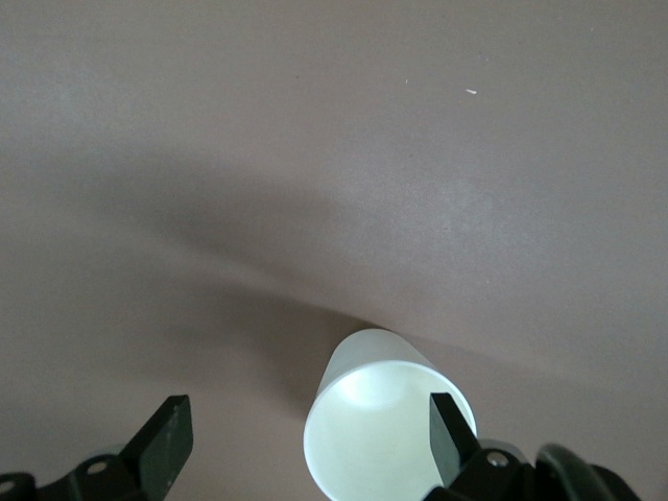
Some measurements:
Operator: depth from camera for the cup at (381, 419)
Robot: The cup at (381, 419) sits about 244mm away.
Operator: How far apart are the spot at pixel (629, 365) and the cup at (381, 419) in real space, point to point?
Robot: 163mm or so.
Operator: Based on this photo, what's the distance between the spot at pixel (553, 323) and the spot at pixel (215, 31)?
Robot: About 272mm, straight-line.
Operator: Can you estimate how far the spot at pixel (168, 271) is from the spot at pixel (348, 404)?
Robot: It comes to 139mm.
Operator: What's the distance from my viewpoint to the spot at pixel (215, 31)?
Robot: Close to 235mm.
